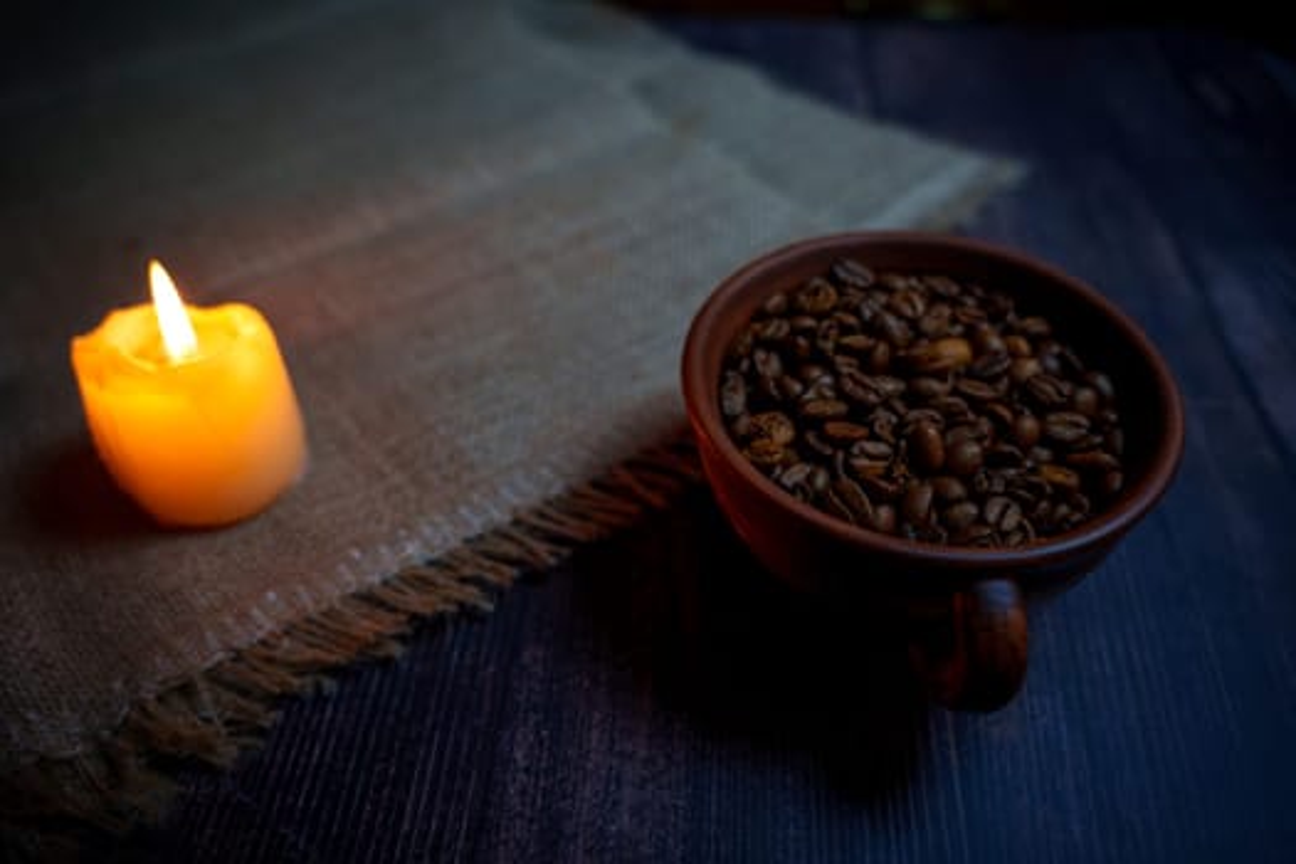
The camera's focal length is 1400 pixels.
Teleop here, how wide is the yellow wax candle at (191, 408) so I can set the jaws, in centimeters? 4.7
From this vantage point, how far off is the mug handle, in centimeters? 25.0
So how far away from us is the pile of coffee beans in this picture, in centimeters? 29.9
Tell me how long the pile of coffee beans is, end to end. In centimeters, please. 8.7
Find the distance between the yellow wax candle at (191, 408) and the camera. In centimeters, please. 30.7
